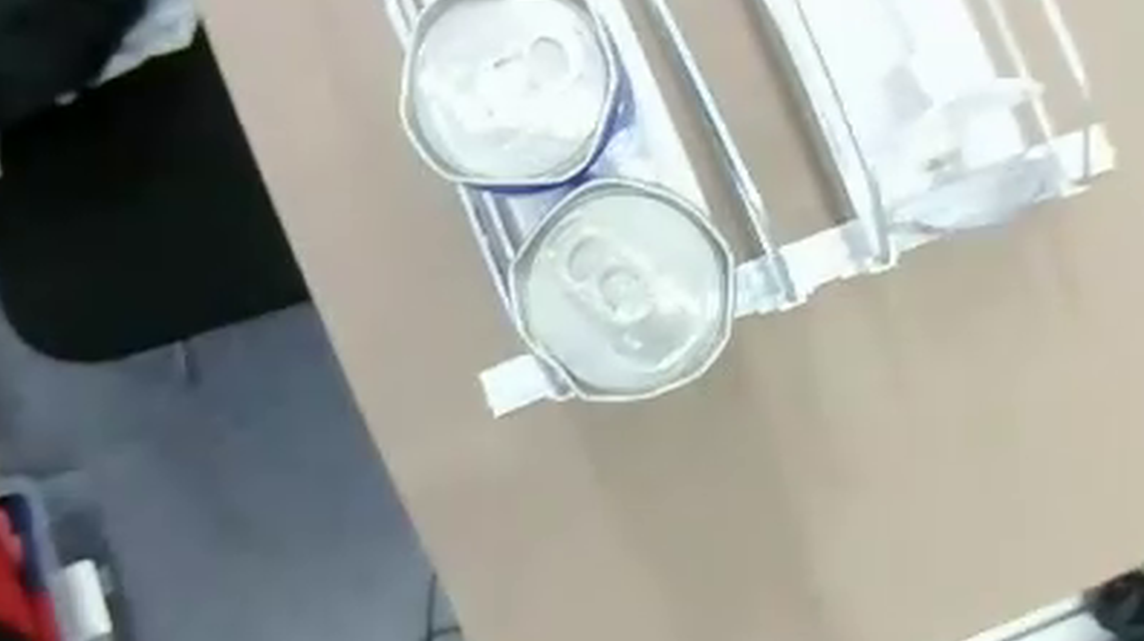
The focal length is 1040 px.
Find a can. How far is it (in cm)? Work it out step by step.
Pixel: (515, 82)
Opposite edges: (403, 89), (628, 89)
Size in the image = 628 − 403 = 225 px
Physical size ≈ 5.3 cm
Distance from the camera = focal length × physical size / size in the image = 1040 × 5.3 / 225 = 24.5 cm
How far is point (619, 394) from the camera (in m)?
0.24
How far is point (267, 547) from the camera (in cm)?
139.5
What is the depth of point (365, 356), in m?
0.39
